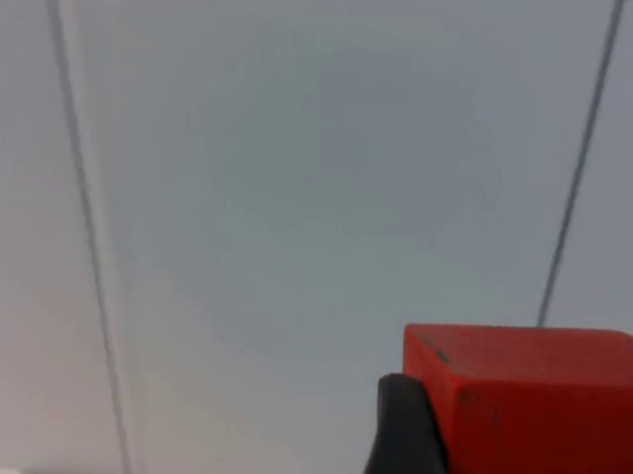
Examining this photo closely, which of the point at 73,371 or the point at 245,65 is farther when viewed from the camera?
the point at 73,371

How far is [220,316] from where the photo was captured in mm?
557

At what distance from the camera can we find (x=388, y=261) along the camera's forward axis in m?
0.497

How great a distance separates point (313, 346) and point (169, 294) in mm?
140

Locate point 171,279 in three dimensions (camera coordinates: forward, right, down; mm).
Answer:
(547, -130, 23)

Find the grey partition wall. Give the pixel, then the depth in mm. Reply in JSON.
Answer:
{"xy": [298, 178], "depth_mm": 476}

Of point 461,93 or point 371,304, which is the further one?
point 371,304

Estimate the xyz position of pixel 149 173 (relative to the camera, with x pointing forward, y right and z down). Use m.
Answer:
(0.498, -0.136, -0.067)

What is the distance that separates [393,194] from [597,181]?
0.146m

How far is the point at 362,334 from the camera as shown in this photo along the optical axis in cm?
53.8

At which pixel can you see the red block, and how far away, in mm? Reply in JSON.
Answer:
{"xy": [524, 396], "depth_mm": 89}

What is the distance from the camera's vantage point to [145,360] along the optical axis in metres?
0.601

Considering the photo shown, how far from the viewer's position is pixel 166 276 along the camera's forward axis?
54.6 cm

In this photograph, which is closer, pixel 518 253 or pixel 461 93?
pixel 461 93

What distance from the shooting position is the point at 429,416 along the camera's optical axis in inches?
3.79

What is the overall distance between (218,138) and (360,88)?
0.119 m

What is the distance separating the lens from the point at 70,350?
24.10 inches

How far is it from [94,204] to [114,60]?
5.04 inches

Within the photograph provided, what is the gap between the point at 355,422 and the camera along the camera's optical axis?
59.2 centimetres
